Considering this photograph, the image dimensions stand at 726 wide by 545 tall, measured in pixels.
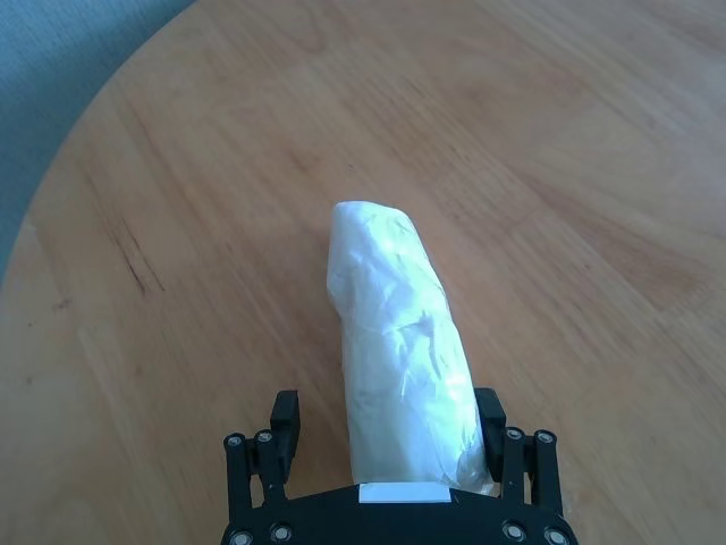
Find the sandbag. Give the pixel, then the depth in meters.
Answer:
[403, 353], 0.149 meters

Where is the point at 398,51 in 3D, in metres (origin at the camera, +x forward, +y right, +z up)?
(0.281, 0.026, 0.143)

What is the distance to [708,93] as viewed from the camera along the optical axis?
255 mm

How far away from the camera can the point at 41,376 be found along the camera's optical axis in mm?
201

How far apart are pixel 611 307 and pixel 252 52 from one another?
25.9cm

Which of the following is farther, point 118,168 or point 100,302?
point 118,168

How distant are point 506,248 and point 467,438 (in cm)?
10.9

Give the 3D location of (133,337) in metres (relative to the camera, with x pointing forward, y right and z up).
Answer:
(0.207, -0.105, -0.028)

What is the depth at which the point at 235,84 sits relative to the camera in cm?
27.5

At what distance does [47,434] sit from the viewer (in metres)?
0.190

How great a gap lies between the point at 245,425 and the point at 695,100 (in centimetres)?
29.9

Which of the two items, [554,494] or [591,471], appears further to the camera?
[591,471]

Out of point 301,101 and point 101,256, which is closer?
point 101,256

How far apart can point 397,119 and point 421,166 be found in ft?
0.119

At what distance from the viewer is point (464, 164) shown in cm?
24.1

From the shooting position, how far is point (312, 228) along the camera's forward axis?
0.228 m

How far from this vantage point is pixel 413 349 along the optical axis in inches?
5.90

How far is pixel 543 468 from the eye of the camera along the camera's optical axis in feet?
0.416
